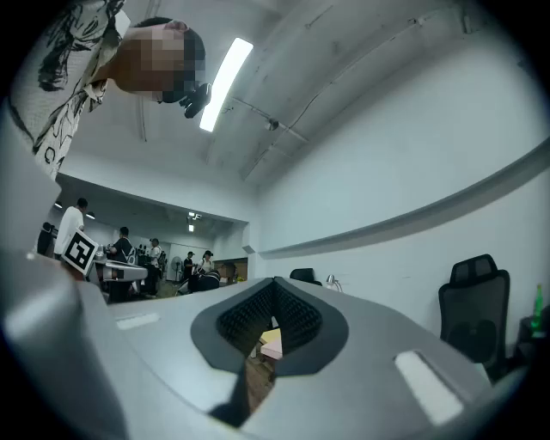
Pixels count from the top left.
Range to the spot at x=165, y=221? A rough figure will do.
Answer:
Close to 499 cm.
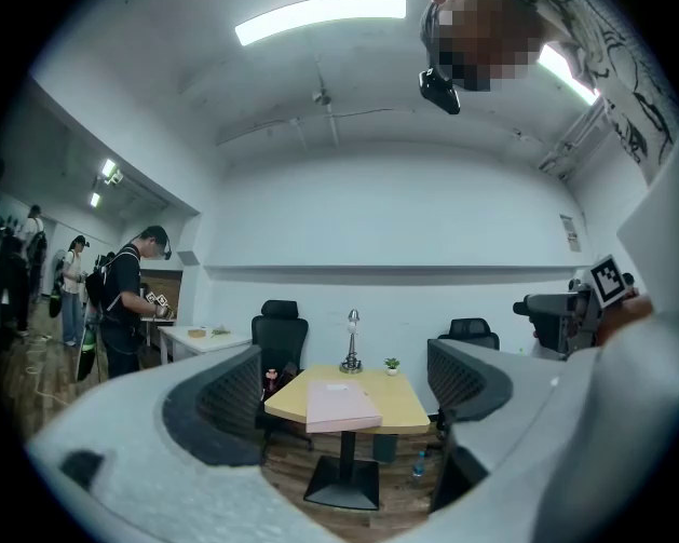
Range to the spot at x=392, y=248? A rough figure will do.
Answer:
Close to 135 cm.
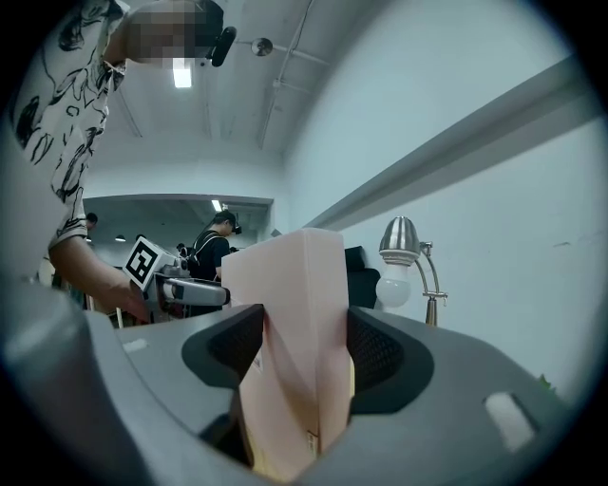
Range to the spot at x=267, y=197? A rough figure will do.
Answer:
Close to 217 cm.
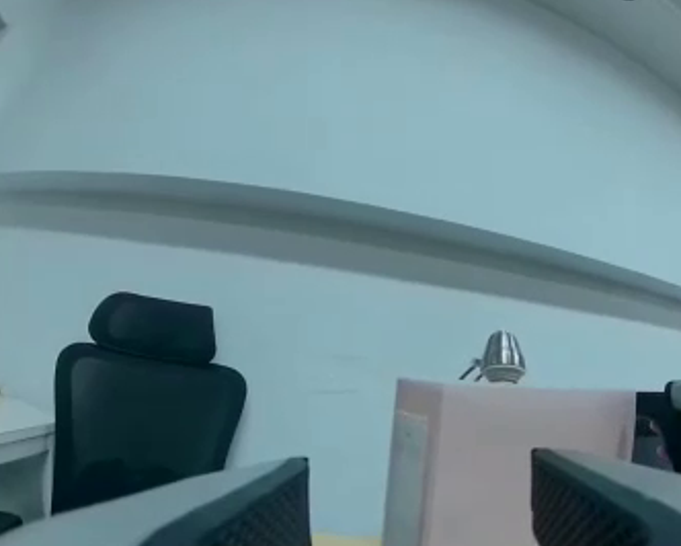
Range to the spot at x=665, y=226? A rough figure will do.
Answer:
Close to 91 cm.
